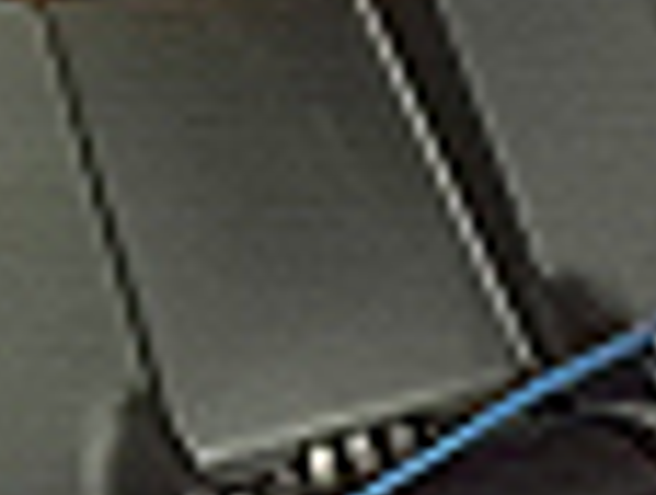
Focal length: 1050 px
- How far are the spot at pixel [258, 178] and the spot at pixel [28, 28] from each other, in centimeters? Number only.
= 12.9
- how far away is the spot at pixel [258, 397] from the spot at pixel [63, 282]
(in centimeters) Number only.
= 10.1
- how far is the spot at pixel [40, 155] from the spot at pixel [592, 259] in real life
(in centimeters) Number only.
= 26.2
